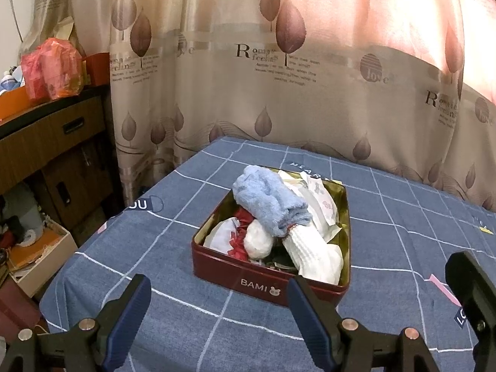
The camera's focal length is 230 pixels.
Depth-wise, of the red bag and the light blue sock @ column 267, row 202, the nearer is the light blue sock.
The true width of the small white roll is 3.7 cm.
Weighing the blue checked tablecloth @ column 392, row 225 against the white sock @ column 312, row 255 for camera distance, the nearer is the white sock.
Between the patterned curtain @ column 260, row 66 and the dark red tin box, the greater distance from the camera belongs to the patterned curtain.
